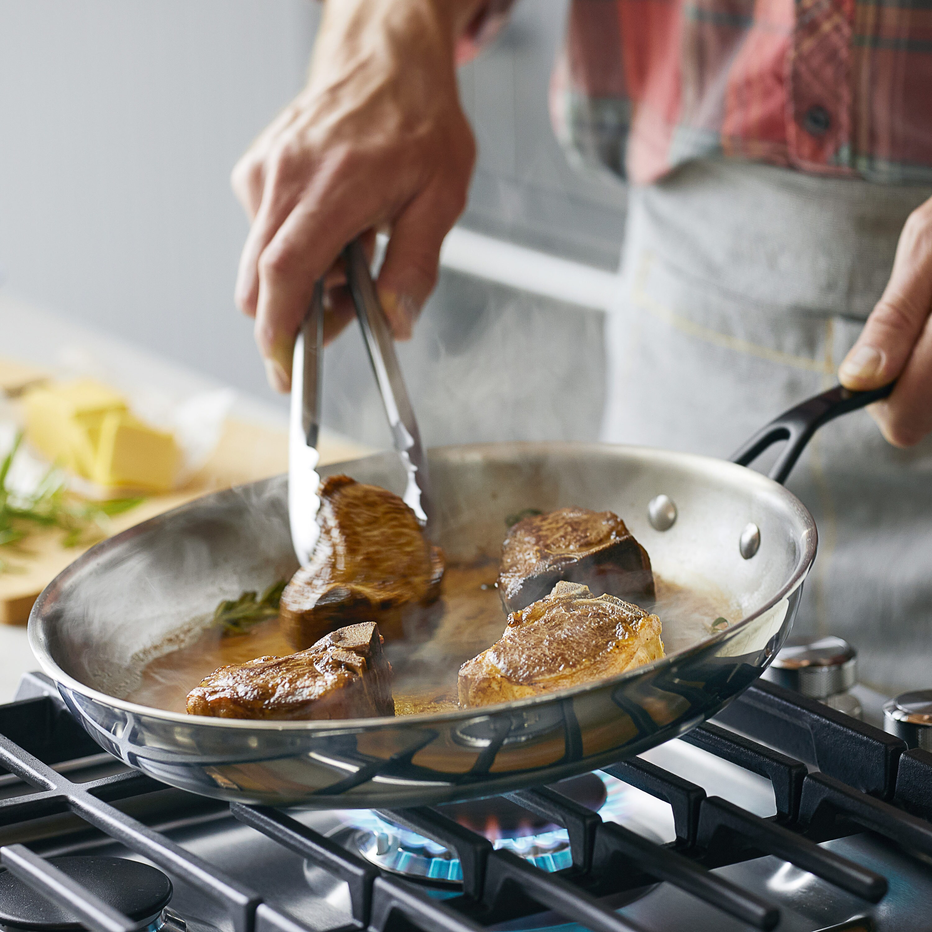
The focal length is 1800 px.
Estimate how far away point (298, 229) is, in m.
0.79
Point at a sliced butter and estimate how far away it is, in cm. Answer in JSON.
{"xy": [99, 437], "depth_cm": 108.4}
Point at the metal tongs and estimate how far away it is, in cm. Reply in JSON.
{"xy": [310, 407], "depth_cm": 74.6}
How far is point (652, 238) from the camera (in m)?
1.01
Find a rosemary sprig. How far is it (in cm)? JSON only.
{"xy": [248, 609], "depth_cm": 74.0}
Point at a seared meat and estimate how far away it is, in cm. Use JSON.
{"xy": [305, 681], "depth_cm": 60.0}
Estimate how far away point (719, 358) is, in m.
0.98
